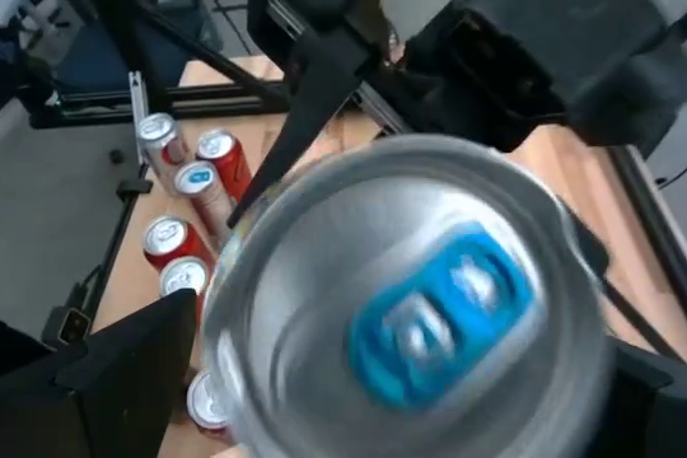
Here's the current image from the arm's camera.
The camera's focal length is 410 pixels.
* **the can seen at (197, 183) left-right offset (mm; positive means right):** -131
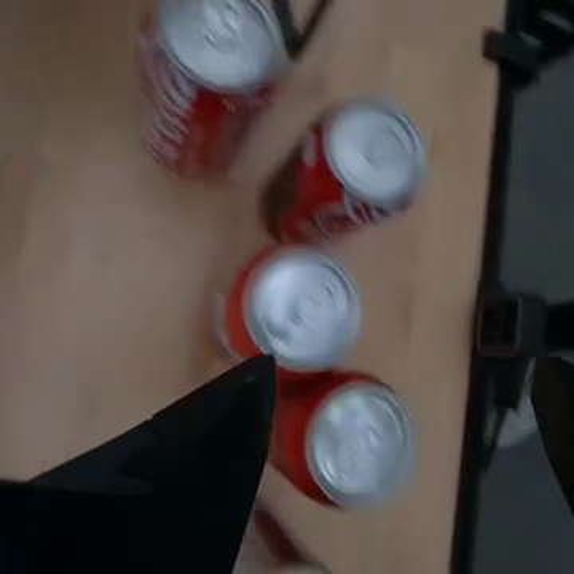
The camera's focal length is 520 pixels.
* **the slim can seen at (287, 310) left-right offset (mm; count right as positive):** -43
